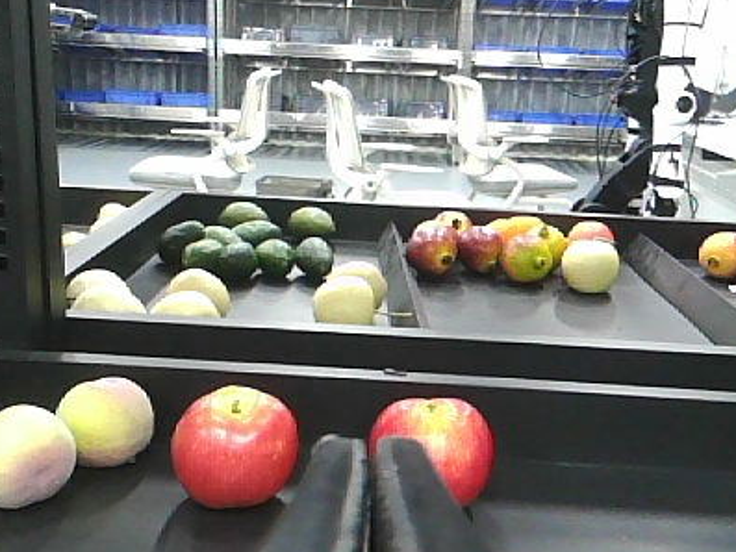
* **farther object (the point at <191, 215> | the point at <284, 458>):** point at <191, 215>
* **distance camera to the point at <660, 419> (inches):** 31.9
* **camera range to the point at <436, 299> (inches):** 50.5
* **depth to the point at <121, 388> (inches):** 30.7
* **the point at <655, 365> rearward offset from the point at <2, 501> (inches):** 9.3
